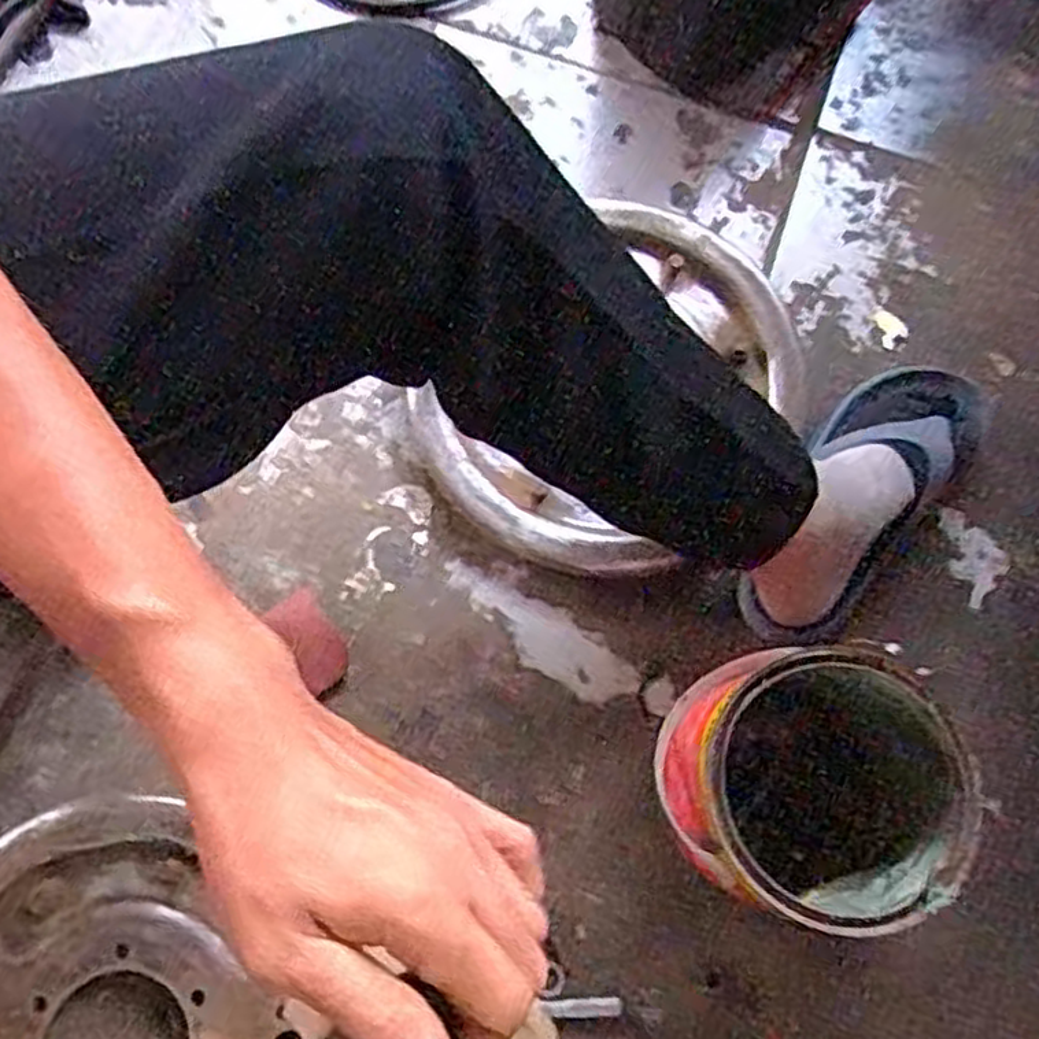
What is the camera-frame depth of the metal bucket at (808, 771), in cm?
57.7
